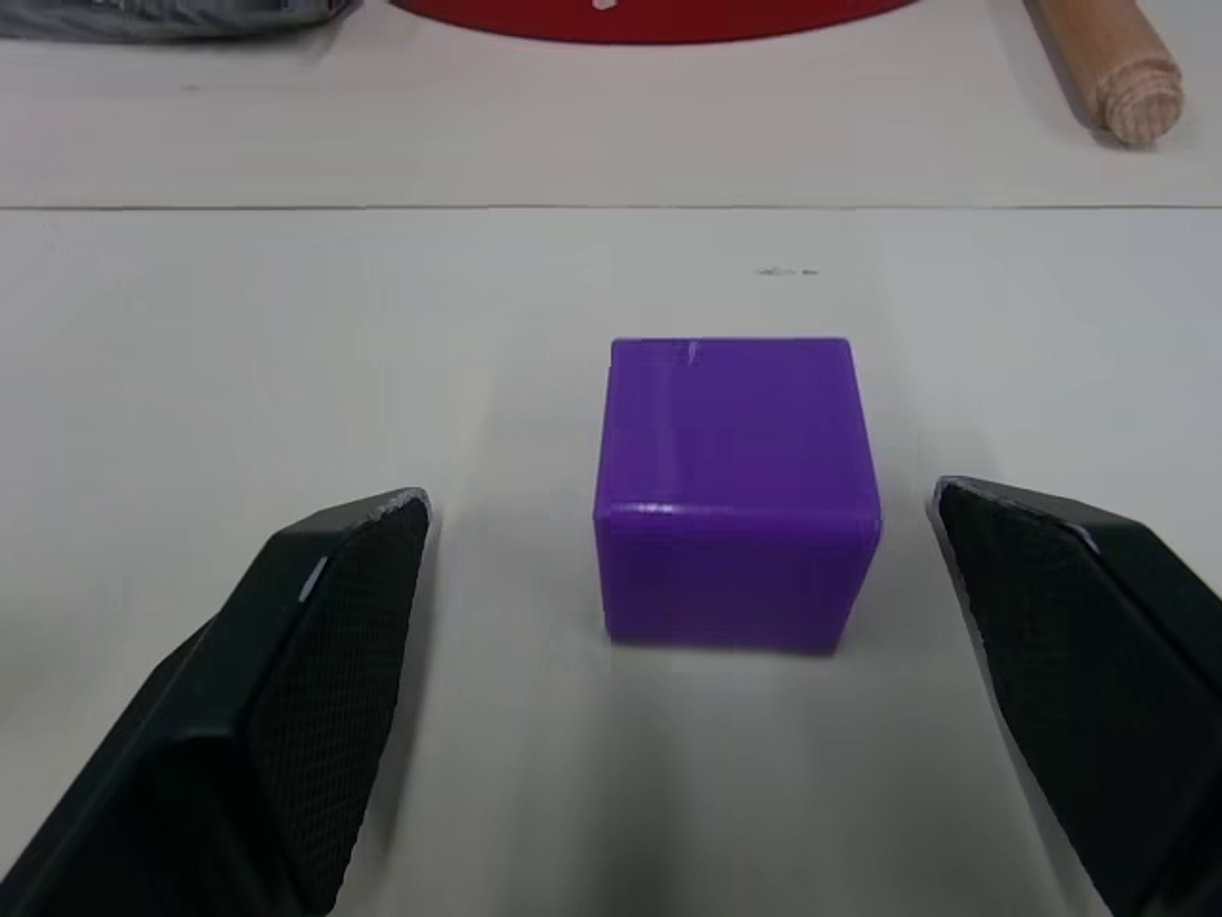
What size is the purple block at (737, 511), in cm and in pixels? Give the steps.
Physical span ~ 3.9 cm
Edges: (737, 339), (737, 648)
Span in pixels = 648 - 339 = 309 px
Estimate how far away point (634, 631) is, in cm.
9.6
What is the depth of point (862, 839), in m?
0.083
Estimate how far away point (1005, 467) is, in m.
0.113
